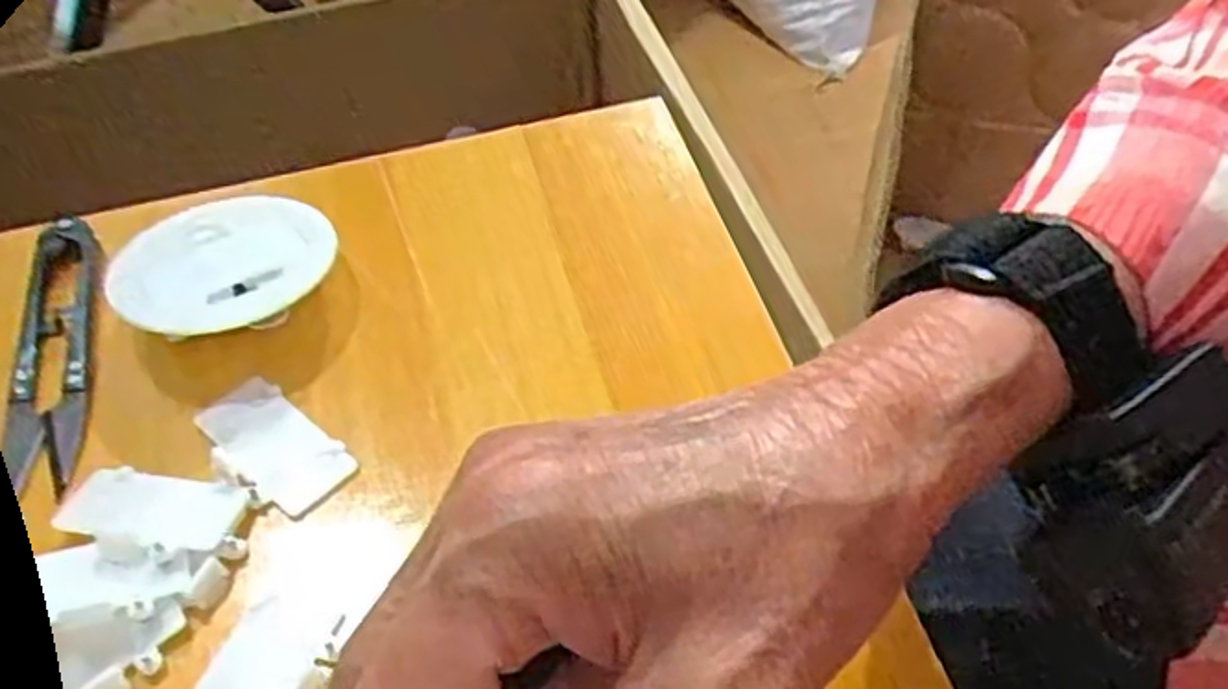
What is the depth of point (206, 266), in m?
0.335
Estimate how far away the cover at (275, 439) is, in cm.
31.3
